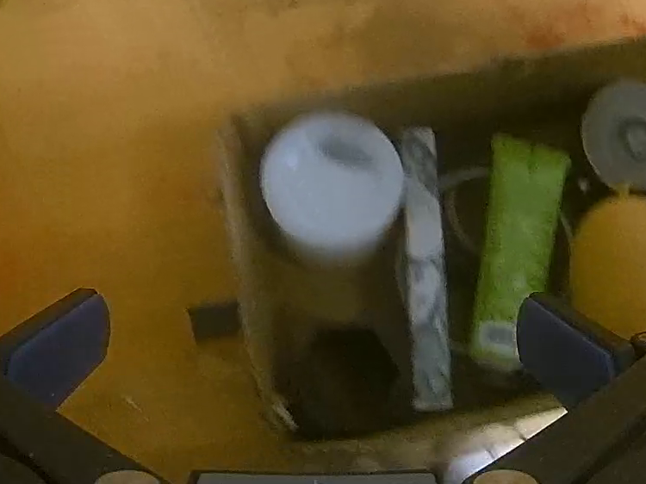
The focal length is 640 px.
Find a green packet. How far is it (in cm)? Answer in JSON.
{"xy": [518, 239], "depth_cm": 25.0}
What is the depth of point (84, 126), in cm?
33.6
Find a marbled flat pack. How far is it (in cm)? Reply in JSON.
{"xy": [426, 265], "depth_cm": 25.6}
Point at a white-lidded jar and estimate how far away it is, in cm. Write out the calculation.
Pixel: (331, 183)
Endpoints: (291, 121), (376, 247)
Size in pixels = √((376 − 291)² + (247 − 121)²) = 152 px
True size ≈ 6.0 cm
Depth = focal length × true size ÷ size in pixels = 640 × 6.0 ÷ 152 = 25.3 cm
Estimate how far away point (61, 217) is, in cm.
31.6
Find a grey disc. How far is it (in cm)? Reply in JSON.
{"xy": [636, 137], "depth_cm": 26.7}
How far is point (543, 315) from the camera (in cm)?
12.1
